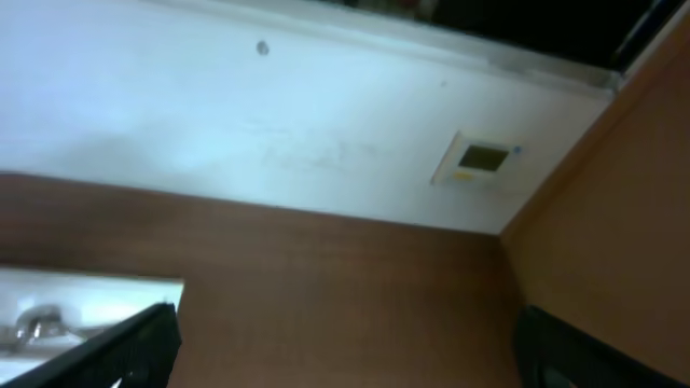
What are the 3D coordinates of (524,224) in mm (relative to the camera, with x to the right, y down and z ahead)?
(395, 69, 753)

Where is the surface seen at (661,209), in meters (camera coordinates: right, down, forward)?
(0.451, 0.024, 0.488)

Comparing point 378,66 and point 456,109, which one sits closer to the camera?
point 378,66

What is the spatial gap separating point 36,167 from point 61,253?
20.0cm

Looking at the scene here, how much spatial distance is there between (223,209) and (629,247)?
69.7 cm

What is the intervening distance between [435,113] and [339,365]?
434 millimetres

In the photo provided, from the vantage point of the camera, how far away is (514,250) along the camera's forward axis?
77.4 cm

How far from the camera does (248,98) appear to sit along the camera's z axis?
1.816 feet

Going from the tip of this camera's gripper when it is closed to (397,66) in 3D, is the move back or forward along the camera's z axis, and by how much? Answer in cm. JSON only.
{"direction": "forward", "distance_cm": 42.5}

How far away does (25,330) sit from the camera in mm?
475

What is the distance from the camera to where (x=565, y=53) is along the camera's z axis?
590 millimetres

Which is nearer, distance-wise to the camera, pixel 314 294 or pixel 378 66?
pixel 378 66

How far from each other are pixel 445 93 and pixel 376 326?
40.6 cm

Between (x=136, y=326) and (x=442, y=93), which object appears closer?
(x=136, y=326)

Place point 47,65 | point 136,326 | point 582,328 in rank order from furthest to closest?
point 582,328, point 47,65, point 136,326

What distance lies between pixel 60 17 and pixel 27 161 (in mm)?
317

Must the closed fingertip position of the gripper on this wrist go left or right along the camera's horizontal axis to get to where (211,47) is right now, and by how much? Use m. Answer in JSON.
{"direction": "left", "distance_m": 0.184}

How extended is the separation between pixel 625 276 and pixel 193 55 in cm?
72.1

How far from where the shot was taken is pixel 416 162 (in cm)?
65.9

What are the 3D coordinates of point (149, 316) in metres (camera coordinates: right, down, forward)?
(-0.046, 0.029, 0.082)

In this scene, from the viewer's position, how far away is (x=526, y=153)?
25.61 inches

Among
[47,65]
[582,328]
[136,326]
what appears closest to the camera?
[136,326]

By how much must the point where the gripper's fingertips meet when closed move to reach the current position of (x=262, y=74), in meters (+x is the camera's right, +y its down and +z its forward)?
(-0.119, -0.212, 0.430)

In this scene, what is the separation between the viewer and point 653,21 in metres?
0.540

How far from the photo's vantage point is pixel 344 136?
24.13 inches

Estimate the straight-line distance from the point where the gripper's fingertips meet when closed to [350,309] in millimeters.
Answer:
549

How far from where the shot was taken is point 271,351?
53.7cm
